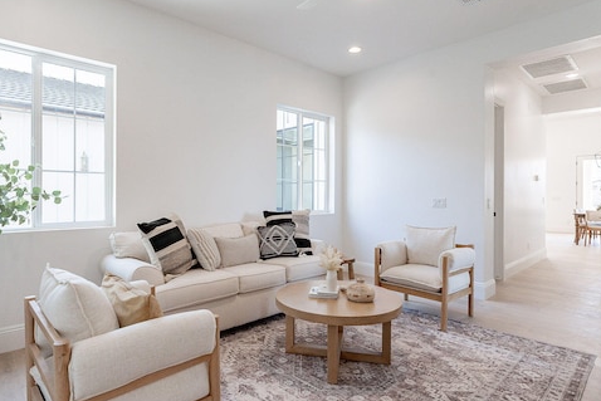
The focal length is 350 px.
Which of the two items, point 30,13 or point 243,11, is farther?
point 243,11

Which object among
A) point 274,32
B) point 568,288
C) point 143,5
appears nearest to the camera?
point 143,5

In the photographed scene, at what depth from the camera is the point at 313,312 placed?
2.36 m

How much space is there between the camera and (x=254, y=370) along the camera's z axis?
2.45 metres

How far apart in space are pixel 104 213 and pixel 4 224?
3.24 ft

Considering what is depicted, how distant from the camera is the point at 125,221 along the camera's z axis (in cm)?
329

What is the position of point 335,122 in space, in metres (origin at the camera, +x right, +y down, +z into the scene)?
(0.53, -1.24, 5.63)

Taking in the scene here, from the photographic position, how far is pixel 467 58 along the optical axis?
4409 millimetres

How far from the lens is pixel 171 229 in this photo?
310cm

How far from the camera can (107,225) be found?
10.6 feet

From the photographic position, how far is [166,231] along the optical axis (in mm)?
3047

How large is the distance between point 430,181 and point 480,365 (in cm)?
260

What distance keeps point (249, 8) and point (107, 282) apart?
2.96 meters

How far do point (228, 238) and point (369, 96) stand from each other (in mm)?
3196

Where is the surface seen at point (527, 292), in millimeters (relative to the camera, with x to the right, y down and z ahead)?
(2790, 1131, 4628)

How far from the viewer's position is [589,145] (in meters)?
10.2

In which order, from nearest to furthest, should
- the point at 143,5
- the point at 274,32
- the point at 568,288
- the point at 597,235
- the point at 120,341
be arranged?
the point at 120,341
the point at 143,5
the point at 274,32
the point at 568,288
the point at 597,235

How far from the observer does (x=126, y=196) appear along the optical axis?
3.30 m

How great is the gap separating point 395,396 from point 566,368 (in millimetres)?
1342

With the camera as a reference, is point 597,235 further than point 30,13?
Yes

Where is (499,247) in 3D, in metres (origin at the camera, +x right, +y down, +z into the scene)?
(2.76, 0.64, 5.18)

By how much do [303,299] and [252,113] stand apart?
2.65m
